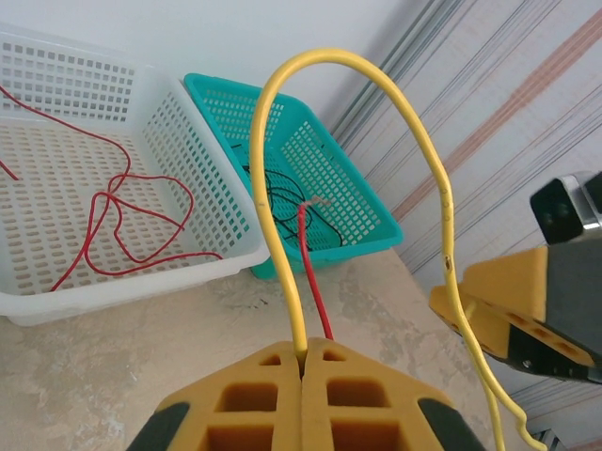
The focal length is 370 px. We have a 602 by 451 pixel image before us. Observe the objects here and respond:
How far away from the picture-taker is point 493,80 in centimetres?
66.4

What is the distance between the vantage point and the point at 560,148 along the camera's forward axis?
604mm

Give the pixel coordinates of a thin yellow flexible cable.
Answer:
[320, 54]

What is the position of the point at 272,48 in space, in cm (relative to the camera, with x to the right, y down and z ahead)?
(-4.6, -32.6, 68.0)

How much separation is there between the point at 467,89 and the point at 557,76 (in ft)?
0.472

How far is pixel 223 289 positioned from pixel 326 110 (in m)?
0.604

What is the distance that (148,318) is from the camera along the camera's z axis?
0.381m

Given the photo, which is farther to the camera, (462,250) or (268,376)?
(462,250)

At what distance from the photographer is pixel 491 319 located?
251 millimetres

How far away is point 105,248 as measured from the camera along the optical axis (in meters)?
0.399

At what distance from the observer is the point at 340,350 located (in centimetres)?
8.3

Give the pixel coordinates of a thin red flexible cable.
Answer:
(310, 272)

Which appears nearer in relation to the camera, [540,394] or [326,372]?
[326,372]

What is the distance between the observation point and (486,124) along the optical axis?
0.678 metres

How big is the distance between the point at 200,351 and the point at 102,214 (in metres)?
0.190

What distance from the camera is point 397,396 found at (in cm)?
6.4

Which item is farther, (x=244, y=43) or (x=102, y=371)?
(x=244, y=43)

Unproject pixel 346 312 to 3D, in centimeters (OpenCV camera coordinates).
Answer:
(7.4, 13.4, 55.1)

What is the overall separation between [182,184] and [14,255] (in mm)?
199
